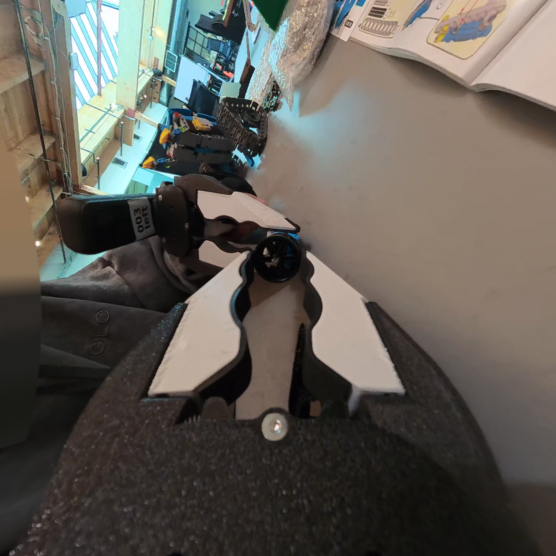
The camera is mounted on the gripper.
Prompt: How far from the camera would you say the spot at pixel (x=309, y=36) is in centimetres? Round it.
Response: 26

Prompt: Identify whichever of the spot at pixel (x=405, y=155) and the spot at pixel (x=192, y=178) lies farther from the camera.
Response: spot at pixel (x=192, y=178)

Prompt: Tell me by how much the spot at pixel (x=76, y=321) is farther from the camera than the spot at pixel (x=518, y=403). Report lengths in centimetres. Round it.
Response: 26

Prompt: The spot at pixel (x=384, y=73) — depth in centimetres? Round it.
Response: 17

